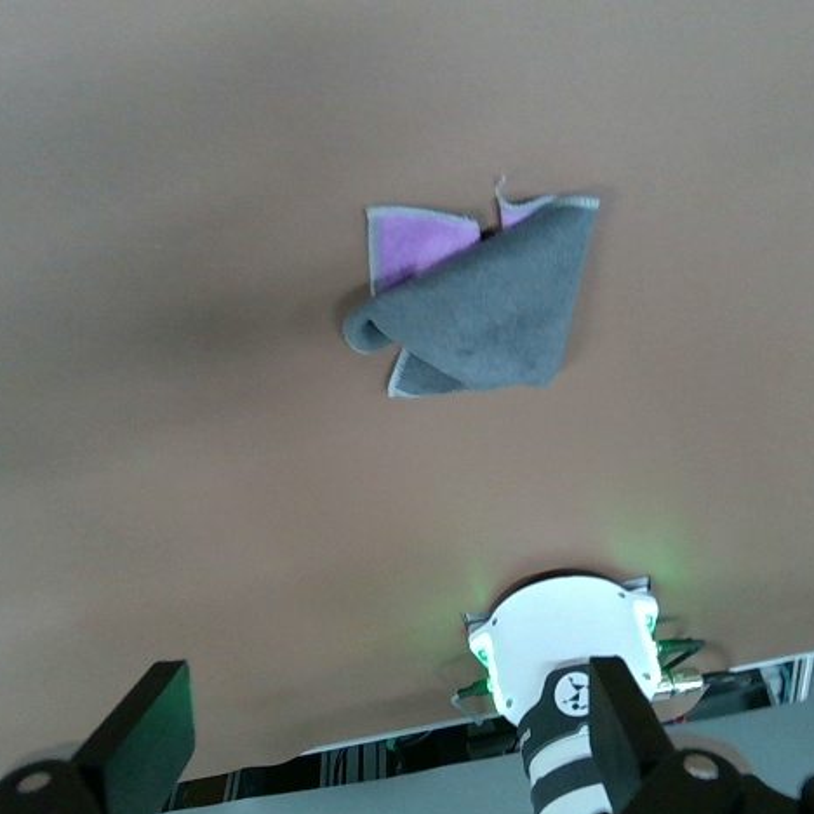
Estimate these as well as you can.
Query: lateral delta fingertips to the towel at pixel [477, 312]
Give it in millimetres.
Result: right 39 millimetres
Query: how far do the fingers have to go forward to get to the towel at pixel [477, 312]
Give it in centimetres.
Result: approx. 27.2 centimetres
